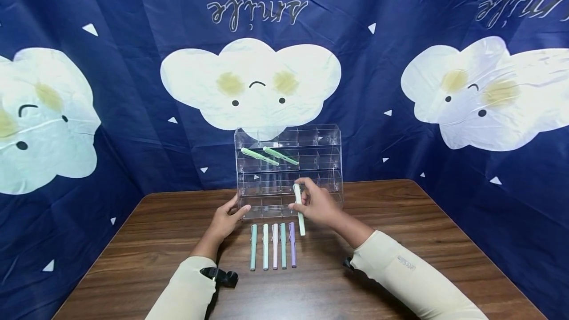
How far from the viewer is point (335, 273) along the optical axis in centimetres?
50.5

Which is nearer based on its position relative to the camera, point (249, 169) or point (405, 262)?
point (405, 262)

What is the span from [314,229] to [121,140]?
0.642 metres

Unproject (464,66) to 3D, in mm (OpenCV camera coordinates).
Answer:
(451, -268, 547)

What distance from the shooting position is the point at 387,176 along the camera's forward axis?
81.5 centimetres

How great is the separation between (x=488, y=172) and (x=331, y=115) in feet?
1.381

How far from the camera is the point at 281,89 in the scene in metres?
0.590

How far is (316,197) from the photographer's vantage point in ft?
1.546

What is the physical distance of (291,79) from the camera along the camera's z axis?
571mm

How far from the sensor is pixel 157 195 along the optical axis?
0.762 m

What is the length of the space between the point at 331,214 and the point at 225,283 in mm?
292

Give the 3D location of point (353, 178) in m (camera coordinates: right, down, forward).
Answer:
(0.239, 0.083, 0.811)

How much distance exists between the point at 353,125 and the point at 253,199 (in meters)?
0.432

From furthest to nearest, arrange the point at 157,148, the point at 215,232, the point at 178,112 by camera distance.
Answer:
the point at 157,148 → the point at 178,112 → the point at 215,232

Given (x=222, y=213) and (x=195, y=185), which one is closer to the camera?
(x=222, y=213)

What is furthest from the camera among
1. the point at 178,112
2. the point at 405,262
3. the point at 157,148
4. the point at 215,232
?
the point at 157,148

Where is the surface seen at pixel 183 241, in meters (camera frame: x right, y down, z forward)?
(-0.306, 0.256, 0.587)

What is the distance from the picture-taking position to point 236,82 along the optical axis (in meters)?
0.569

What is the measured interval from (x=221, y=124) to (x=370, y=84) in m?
0.451

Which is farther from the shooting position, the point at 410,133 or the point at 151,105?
the point at 410,133

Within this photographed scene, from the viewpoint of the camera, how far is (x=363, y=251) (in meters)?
0.412

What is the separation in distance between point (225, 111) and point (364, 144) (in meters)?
0.467

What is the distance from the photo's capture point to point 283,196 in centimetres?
71.0
